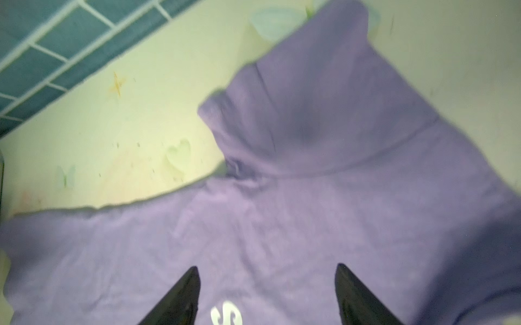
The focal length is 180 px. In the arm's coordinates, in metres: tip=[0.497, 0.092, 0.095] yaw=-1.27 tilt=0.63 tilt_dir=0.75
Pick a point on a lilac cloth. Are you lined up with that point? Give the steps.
Lilac cloth: pixel (357, 183)
Spot straight below the gripper: (288, 236)
Offset right in the picture ≈ 0.060 m
Offset up in the picture ≈ 0.045 m
Picture right, in the arm's axes = (cos(yaw), sin(yaw)) = (cos(-1.27), sin(-1.27)) = (0.296, -0.955)
Picture up, in the arm's axes = (-sin(yaw), cos(yaw)) = (0.955, 0.296)
Move = offset right × picture right + offset up × picture up = 0.060 × (0.296, -0.955) + 0.045 × (0.955, 0.296) = (0.061, -0.044) m
New position = tip + move = (0.497, 0.092) + (0.061, -0.044) = (0.558, 0.048) m
Distance to move = √(0.061² + (-0.044)²) = 0.075 m
Lined up (within 0.02 m)? 0.075 ≥ 0.02, so no
